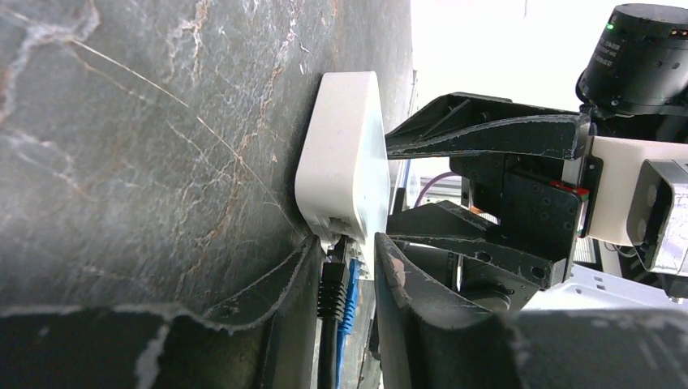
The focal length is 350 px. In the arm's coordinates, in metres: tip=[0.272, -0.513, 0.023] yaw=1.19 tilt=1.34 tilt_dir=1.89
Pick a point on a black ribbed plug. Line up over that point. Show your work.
Black ribbed plug: at (331, 284)
Spot straight below the gripper: (345, 239)
Gap right in the image ≈ -0.013 m
Gap up in the image ≈ -0.015 m
Image right, in the arm's axes = (cos(yaw), sin(yaw)) = (cos(1.19), sin(1.19)) = (0.372, 0.928)
Image up, in the arm's axes = (-sin(yaw), cos(yaw)) = (-0.928, 0.372)
Move = gap right × image right + gap up × image up = -0.013 × (0.372, 0.928) + (-0.015) × (-0.928, 0.372) = (0.009, -0.018) m
Goal = tip + move = (0.272, -0.513) + (0.009, -0.018) = (0.281, -0.531) m
Distance to move = √(0.009² + (-0.018)²) = 0.02012 m
Already lined up (within 0.02 m)? 0.02012 ≥ 0.02, so no
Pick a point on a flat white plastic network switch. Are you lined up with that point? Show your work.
Flat white plastic network switch: at (341, 161)
Spot straight below the gripper: (345, 239)
Gap right in the image ≈ -0.012 m
Gap up in the image ≈ 0.034 m
Image right, in the arm's axes = (cos(yaw), sin(yaw)) = (cos(1.19), sin(1.19)) = (0.372, 0.928)
Image up, in the arm's axes = (-sin(yaw), cos(yaw)) = (-0.928, 0.372)
Move = gap right × image right + gap up × image up = -0.012 × (0.372, 0.928) + 0.034 × (-0.928, 0.372) = (-0.036, 0.002) m
Goal = tip + move = (0.272, -0.513) + (-0.036, 0.002) = (0.236, -0.511) m
Distance to move = √((-0.036)² + 0.002²) = 0.036 m
Lined up (within 0.02 m)? 0.036 ≥ 0.02, so no
